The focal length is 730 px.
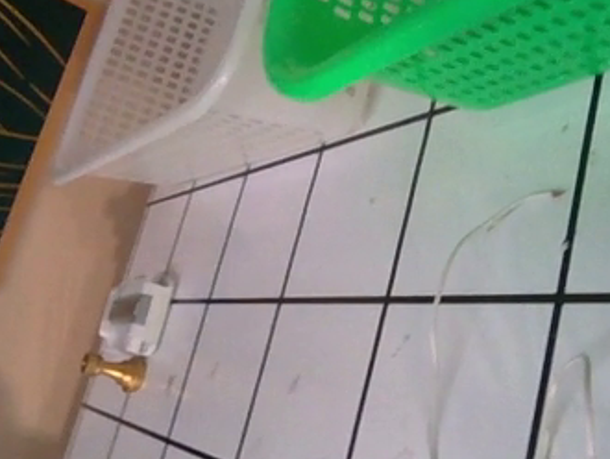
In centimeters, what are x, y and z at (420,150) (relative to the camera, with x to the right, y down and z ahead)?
(5.9, -4.0, 37.5)

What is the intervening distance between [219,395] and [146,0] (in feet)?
1.281

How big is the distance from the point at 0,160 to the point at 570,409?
0.630 meters

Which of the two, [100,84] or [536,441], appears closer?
[536,441]

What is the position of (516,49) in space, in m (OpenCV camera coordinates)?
(0.075, -0.063, 0.261)

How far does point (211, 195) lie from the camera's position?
1.924ft

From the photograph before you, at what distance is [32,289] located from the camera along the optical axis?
2.381 feet

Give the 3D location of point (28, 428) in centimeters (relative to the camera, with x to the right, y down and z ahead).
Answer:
(-27.5, 19.8, 71.0)

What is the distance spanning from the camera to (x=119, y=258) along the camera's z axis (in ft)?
2.545

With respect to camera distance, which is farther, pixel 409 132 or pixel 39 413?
pixel 39 413

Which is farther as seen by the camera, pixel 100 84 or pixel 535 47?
pixel 100 84

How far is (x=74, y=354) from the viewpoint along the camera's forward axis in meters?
0.741

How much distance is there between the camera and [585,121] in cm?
29.1

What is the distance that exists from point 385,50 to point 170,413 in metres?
0.341

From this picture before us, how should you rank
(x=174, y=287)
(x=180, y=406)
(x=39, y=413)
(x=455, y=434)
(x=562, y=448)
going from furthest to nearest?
(x=39, y=413)
(x=174, y=287)
(x=180, y=406)
(x=455, y=434)
(x=562, y=448)

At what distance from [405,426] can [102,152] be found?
29.1 cm

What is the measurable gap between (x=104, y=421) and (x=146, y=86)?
0.299 meters

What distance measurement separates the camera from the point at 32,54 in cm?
74.7

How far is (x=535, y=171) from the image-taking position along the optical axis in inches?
11.97

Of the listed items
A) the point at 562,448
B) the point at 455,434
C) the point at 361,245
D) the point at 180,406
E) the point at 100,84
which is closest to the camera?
the point at 562,448

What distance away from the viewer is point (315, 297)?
40.7 cm

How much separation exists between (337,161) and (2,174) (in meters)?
0.427

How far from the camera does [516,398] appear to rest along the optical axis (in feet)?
0.882
